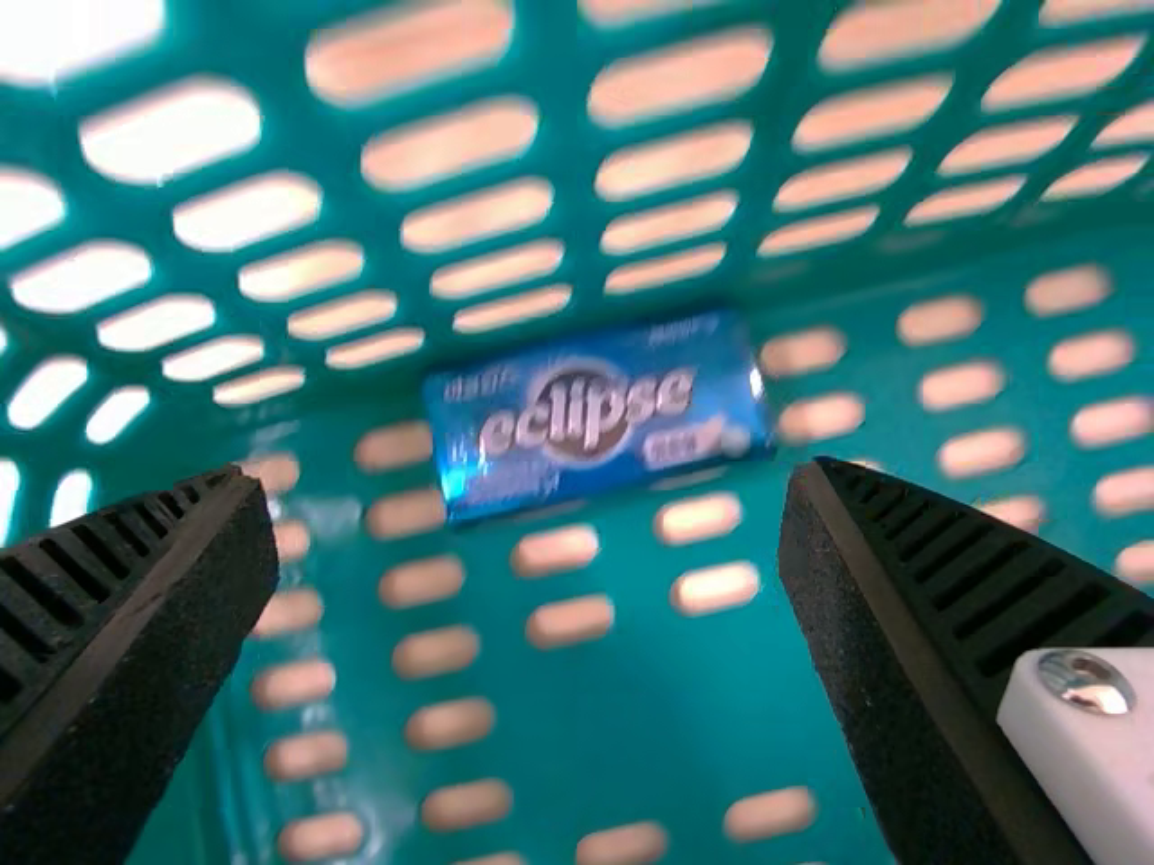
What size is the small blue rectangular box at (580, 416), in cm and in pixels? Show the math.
True size: about 7.6 cm
Edges: (435, 452), (757, 374)
Size in the image = sqrt((757 - 435)^2 + (452 - 374)^2) = 331 px
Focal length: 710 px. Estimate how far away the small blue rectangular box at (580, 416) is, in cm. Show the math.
Distance from the camera = focal length * true size / size in the image = 710 * 7.6 / 331 = 16.3 cm
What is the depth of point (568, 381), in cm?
16.3
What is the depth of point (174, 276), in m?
0.115
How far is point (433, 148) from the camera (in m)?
0.101
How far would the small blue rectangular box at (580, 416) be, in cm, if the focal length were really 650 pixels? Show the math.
Distance from the camera = focal length * true size / size in the image = 650 * 7.6 / 331 = 14.9 cm
